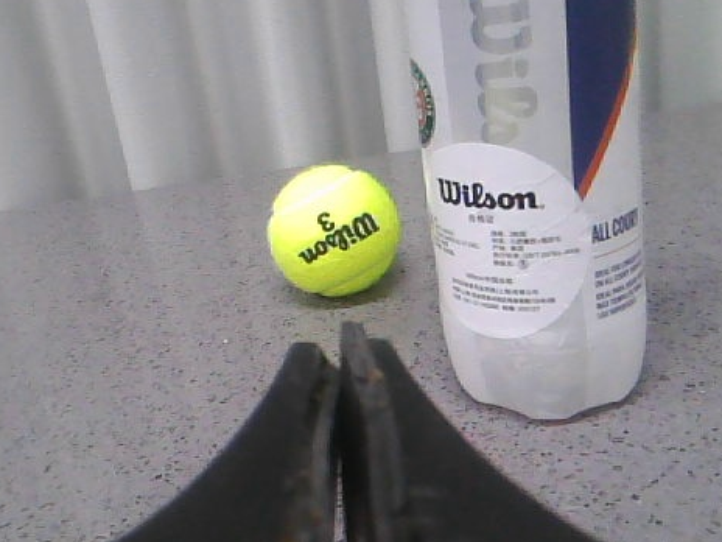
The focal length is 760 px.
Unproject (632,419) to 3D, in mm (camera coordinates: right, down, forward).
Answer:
(94, 51, 276)

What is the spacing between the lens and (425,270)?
41.4 cm

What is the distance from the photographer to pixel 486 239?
0.838 feet

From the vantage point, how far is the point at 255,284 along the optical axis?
1.411 feet

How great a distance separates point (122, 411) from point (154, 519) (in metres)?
0.271

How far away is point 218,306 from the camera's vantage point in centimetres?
41.1

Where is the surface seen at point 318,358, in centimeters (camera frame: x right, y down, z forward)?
(-0.6, 1.2, 10.6)

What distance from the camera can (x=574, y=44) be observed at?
225 millimetres

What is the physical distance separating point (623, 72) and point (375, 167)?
395 millimetres

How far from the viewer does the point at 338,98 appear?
0.665 meters

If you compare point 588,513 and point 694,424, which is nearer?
point 588,513

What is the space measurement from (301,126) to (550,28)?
1.461ft

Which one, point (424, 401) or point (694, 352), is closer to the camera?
point (424, 401)

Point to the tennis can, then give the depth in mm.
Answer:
(529, 144), 237 mm

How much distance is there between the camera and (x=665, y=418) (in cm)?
27.3

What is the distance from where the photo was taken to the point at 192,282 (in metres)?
0.446

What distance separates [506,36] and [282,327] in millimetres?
197

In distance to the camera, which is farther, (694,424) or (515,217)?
(694,424)
